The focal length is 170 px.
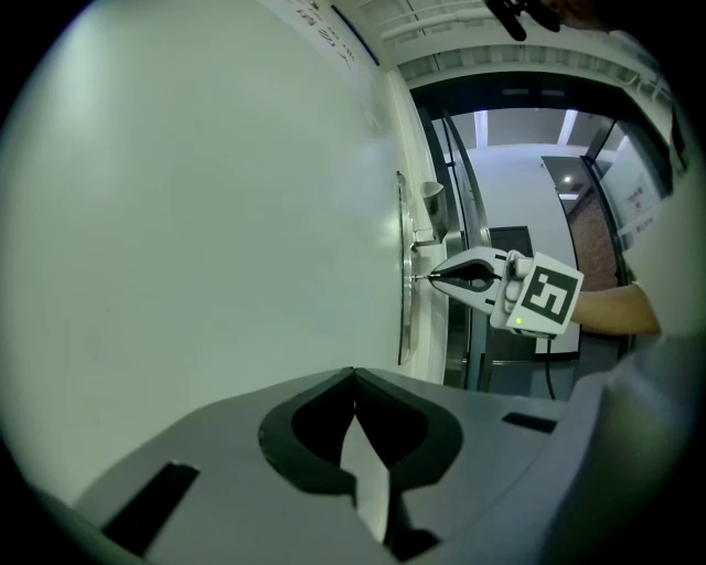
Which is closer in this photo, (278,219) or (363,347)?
(278,219)

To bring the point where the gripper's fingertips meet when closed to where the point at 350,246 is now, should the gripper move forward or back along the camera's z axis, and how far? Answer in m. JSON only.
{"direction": "forward", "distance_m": 0.027}

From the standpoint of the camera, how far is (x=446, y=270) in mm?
227

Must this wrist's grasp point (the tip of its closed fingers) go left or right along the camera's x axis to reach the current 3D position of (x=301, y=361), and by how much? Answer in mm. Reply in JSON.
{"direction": "left", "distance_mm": 37}

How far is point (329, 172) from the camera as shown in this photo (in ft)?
0.384

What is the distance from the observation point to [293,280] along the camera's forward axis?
3.56 inches

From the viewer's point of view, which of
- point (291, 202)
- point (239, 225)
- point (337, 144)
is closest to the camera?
point (239, 225)

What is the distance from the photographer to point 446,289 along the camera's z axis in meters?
0.224

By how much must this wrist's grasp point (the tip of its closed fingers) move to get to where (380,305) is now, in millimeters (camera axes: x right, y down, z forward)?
(25, -30, 69)

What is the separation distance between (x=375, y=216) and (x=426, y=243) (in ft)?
0.402

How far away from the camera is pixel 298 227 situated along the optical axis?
93 mm

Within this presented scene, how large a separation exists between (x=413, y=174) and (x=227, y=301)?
43.6 cm

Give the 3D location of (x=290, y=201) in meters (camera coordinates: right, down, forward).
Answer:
(-0.035, -0.048, 0.088)

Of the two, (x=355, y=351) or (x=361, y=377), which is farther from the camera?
(x=355, y=351)

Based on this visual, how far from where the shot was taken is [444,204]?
0.165 metres

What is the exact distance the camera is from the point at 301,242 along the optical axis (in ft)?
0.313

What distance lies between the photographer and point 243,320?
0.065 m

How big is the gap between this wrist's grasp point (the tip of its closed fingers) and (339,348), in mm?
20

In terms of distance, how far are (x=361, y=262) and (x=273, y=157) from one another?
106 mm

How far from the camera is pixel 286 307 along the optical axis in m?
0.085

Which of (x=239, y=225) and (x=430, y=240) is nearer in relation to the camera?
(x=239, y=225)

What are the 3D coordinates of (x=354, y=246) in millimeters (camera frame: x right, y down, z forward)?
(4, -32, 143)

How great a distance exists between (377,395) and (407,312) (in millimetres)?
177

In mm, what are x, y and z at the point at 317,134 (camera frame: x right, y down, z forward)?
(-26, -119, 105)

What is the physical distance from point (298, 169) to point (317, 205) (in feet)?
0.089

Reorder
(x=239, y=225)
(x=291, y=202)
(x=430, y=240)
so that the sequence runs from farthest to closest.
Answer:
(x=430, y=240) > (x=291, y=202) > (x=239, y=225)

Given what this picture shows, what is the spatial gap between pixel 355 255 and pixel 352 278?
0.021m
